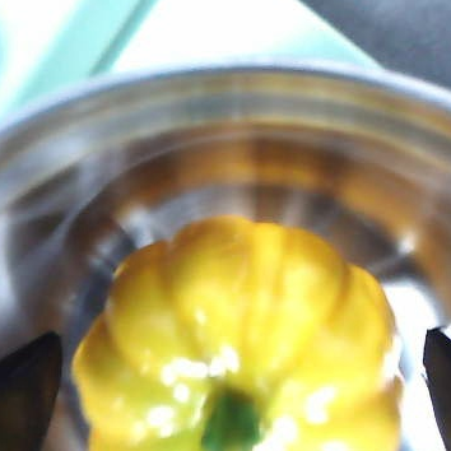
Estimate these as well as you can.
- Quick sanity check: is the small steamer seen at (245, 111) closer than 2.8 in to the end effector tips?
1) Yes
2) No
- 1
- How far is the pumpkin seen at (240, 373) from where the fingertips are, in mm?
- 11 mm.
